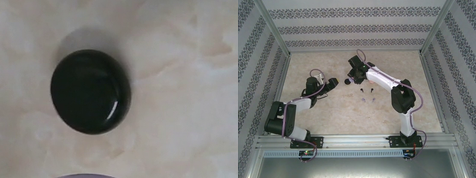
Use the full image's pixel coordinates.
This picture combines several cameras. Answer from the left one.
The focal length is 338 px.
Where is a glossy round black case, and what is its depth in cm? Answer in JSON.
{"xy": [91, 92], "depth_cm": 18.4}
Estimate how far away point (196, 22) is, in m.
0.168
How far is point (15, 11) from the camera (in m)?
0.219
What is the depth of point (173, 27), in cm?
17.4
